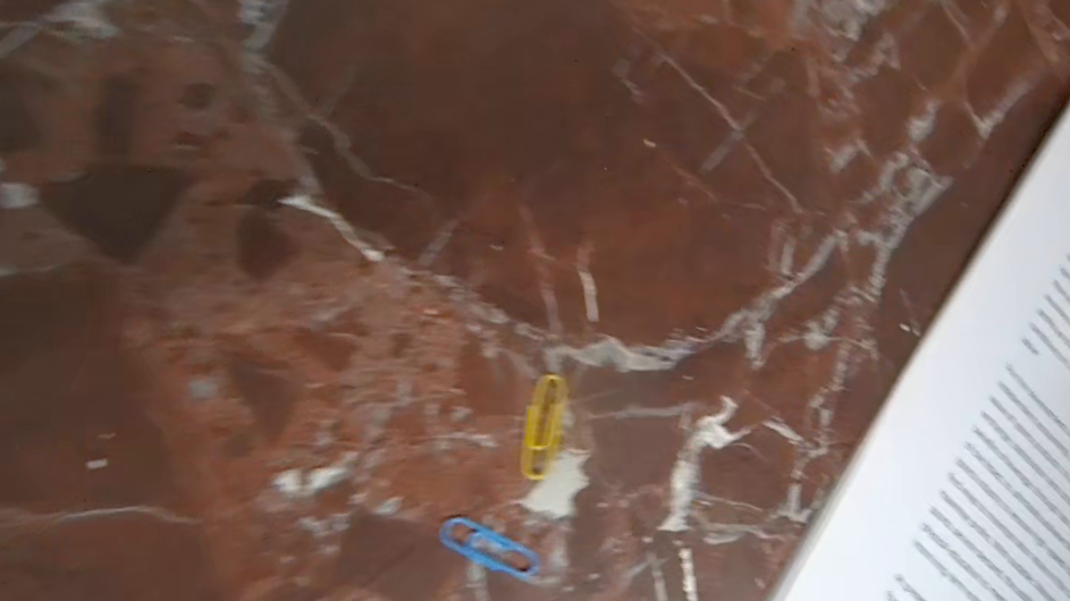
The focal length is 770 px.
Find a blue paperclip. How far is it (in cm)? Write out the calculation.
Pixel: (469, 539)
Endpoints: (443, 526), (537, 573)
Size in the image = √((537 − 443)² + (573 − 526)²) = 105 px
Physical size ≈ 2.9 cm
Distance from the camera = focal length × physical size ÷ size in the image = 770 × 2.9 ÷ 105 = 21.3 cm
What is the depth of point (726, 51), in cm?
24.8
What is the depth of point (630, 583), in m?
0.23
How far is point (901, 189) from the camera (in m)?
0.27
